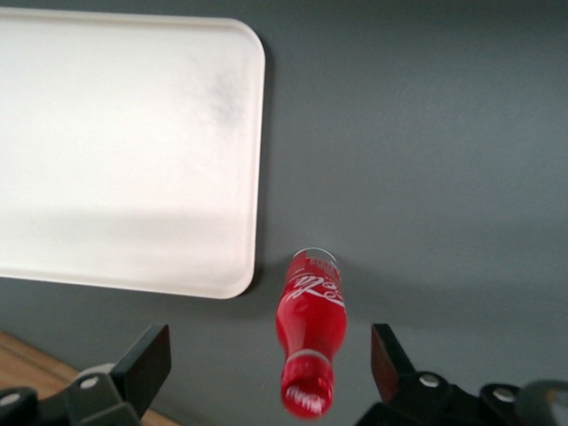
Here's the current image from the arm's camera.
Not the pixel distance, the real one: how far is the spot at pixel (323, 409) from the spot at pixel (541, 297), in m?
0.288
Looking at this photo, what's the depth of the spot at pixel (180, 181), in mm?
339
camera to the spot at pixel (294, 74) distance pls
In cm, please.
31.7
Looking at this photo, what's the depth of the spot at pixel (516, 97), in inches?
12.1
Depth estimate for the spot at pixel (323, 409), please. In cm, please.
16.4
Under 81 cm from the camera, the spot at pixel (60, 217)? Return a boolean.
true
